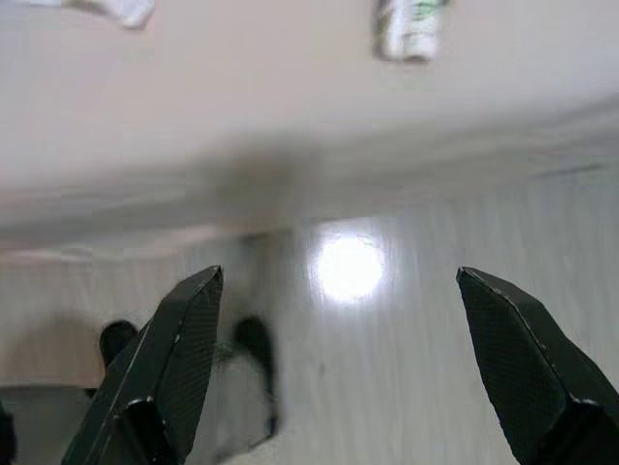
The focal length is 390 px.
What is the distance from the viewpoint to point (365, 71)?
0.230 metres

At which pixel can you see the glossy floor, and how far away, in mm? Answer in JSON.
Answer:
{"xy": [407, 369], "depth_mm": 636}

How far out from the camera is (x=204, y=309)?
95 mm

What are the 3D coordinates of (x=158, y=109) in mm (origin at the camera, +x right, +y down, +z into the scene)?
(-87, -71, 225)

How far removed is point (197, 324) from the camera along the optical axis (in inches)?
3.54

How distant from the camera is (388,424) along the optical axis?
62.9 cm

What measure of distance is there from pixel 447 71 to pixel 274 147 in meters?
0.116

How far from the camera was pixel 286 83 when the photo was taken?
22.8 cm

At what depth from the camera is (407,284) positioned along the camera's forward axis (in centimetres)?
64.3

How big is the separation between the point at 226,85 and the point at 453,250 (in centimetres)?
50.9

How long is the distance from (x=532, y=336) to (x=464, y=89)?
0.204 meters

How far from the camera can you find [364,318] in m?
0.637

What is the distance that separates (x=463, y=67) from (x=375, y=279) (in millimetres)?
434

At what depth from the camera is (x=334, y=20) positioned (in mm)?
226

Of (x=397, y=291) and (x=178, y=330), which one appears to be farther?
(x=397, y=291)

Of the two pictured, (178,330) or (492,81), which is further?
(492,81)

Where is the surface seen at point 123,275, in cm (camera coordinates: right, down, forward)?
(-30.4, 7.1, 64.1)

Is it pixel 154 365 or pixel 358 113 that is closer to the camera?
pixel 154 365
